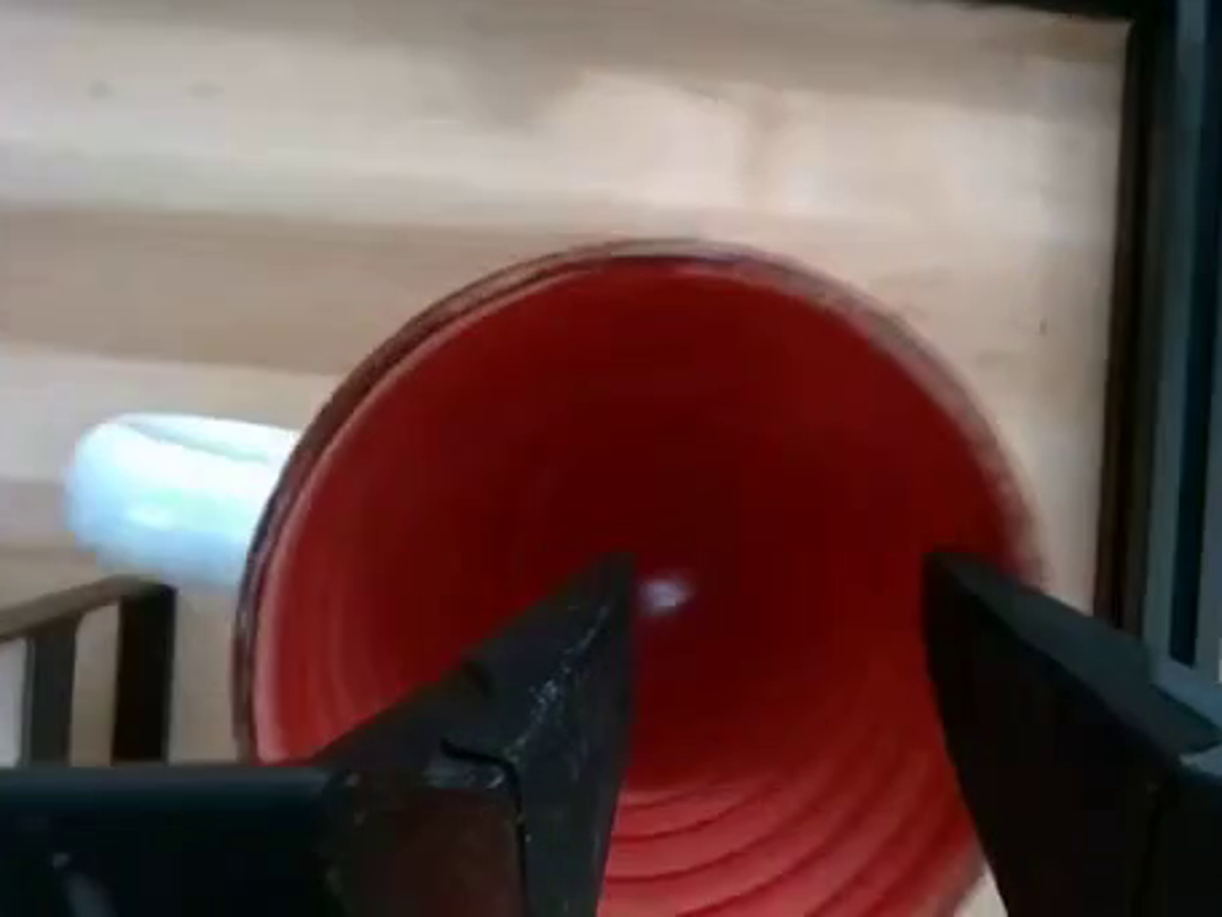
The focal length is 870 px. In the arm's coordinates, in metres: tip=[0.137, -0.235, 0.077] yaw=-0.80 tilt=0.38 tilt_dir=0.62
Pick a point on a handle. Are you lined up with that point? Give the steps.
Handle: pixel (175, 473)
Going straight down, the gripper lands at: (736, 526)
Error right in the image ≈ -0.115 m
Error up in the image ≈ 0.012 m
Image right, in the arm's axes = (cos(yaw), sin(yaw)) = (cos(-0.80), sin(-0.80)) = (0.697, -0.717)
Image up, in the arm's axes = (-sin(yaw), cos(yaw)) = (0.717, 0.697)
Move = error right × image right + error up × image up = -0.115 × (0.697, -0.717) + 0.012 × (0.717, 0.697) = (-0.072, 0.091) m
Goal = tip + move = (0.137, -0.235) + (-0.072, 0.091) = (0.065, -0.144) m
Length of the move = √((-0.072)² + 0.091²) = 0.116 m
Lined up (within 0.02 m)? 0.116 ≥ 0.02, so no
